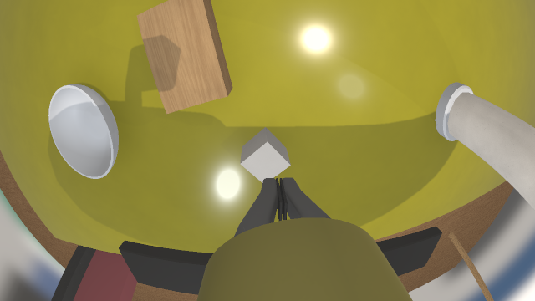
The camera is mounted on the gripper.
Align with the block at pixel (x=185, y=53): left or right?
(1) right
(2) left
2
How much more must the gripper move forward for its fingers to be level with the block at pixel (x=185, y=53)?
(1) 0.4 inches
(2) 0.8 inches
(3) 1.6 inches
3
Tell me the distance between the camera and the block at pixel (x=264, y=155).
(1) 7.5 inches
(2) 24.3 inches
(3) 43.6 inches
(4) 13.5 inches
1
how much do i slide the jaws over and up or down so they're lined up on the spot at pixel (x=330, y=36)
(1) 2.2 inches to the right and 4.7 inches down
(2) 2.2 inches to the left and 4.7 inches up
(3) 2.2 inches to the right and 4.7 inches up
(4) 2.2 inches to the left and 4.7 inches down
3
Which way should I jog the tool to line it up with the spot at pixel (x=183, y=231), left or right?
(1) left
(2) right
1
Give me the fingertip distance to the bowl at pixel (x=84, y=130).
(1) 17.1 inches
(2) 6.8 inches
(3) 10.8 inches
3
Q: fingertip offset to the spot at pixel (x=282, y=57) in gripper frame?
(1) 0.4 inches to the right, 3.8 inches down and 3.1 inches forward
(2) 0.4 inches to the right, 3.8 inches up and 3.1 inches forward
2
